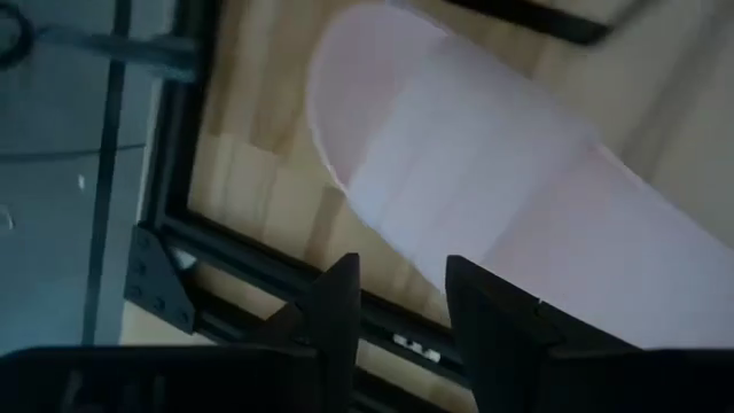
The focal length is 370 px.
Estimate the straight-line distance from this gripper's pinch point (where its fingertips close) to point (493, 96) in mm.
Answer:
79

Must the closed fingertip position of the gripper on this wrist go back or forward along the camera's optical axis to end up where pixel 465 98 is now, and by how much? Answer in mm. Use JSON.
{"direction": "forward", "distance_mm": 35}

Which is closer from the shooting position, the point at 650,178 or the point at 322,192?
the point at 650,178

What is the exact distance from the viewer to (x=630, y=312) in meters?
0.171

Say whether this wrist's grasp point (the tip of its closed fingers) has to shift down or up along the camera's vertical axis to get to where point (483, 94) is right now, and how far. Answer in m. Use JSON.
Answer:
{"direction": "up", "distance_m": 0.063}

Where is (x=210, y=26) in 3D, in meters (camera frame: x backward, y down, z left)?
(-0.220, -0.109, 0.095)

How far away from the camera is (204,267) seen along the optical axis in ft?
0.865

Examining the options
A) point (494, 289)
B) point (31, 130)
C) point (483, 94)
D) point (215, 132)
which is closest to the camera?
point (494, 289)

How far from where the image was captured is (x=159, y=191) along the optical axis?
241 mm

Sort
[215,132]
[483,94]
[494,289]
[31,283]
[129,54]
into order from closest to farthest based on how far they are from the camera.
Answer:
[494,289] → [483,94] → [129,54] → [215,132] → [31,283]

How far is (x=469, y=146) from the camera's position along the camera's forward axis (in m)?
0.145

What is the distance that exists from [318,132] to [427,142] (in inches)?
2.63

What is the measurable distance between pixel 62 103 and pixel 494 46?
1.682 meters

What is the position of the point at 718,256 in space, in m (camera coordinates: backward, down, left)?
(-0.165, 0.021, -0.157)

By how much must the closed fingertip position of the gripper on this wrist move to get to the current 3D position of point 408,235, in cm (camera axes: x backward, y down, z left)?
(-5.6, -0.7, -0.7)

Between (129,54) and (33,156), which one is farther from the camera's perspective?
(33,156)

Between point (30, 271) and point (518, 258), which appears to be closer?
point (518, 258)

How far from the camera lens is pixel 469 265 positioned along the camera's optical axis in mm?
97

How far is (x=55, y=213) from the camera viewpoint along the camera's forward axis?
1447 millimetres

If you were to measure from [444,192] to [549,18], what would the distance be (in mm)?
104

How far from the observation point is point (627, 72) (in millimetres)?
172

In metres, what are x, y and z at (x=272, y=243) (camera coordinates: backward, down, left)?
(-0.246, 0.023, 0.064)

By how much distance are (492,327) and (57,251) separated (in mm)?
1915

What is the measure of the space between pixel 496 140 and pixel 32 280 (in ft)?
6.817

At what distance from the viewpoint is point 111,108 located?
1264 mm

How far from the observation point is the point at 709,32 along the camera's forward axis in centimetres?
16.1

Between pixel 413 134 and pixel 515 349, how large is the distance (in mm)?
107
